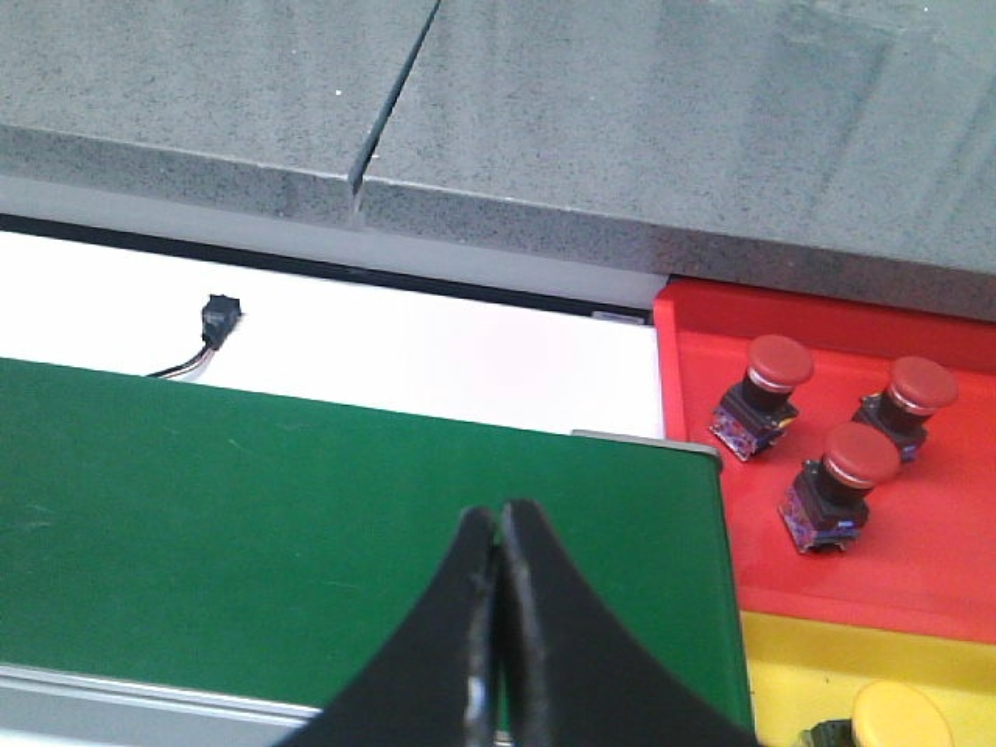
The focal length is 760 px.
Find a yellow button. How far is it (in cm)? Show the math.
Location: (894, 715)
Edge pixels: (853, 714), (940, 714)
Apparent size = 940 − 853 = 87 px
Actual size ≈ 3.5 cm
Depth = focal length × actual size ÷ apparent size = 760 × 3.5 ÷ 87 = 30.6 cm
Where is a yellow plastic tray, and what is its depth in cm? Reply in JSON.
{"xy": [806, 665], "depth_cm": 38.6}
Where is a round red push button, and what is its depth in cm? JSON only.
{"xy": [925, 388], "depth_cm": 43.2}
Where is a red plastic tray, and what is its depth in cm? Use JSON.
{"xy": [918, 575], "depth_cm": 43.1}
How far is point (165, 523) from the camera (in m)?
0.335
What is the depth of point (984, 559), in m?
0.443
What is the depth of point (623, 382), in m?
0.522
